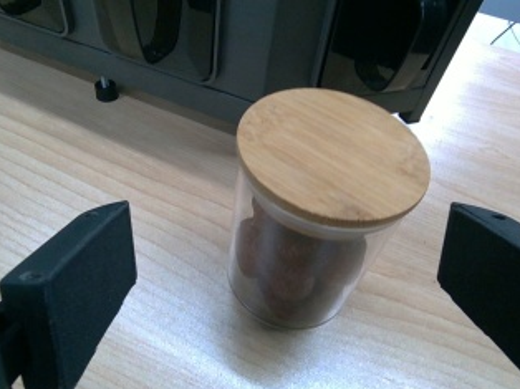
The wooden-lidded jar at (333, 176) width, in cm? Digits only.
6.0
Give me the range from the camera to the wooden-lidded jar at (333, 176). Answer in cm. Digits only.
11.4
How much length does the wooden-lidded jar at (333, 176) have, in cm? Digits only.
10.4
